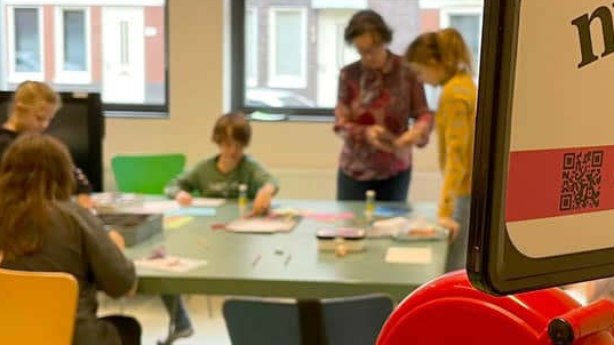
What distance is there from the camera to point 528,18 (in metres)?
0.46

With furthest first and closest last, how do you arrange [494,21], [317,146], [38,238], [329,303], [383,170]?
1. [317,146]
2. [383,170]
3. [38,238]
4. [329,303]
5. [494,21]

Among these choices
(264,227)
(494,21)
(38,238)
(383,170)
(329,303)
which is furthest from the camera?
(383,170)

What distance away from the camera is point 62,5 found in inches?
234

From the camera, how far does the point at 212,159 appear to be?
4590 millimetres

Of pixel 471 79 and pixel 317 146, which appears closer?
pixel 471 79

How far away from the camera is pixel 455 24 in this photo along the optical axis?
5.56 m

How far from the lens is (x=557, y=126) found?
0.48 metres

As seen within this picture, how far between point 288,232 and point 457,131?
72 centimetres

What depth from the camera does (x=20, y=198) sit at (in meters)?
2.83

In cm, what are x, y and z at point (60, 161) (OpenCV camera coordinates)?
(-69, -3, 287)

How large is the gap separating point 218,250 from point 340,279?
0.58 m

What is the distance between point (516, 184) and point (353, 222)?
3417 millimetres

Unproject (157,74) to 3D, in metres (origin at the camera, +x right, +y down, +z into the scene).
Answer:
(-0.86, -0.56, 5.87)

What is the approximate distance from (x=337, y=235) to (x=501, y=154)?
2908mm

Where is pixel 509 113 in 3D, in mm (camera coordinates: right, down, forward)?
(94, -27, 462)

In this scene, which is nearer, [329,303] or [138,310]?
[329,303]

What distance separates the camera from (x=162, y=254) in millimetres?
3162

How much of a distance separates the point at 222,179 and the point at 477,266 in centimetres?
406

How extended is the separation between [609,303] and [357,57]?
5.11 meters

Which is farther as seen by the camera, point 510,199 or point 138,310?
point 138,310

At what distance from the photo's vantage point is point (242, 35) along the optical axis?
575 centimetres

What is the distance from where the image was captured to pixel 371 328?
7.40 feet
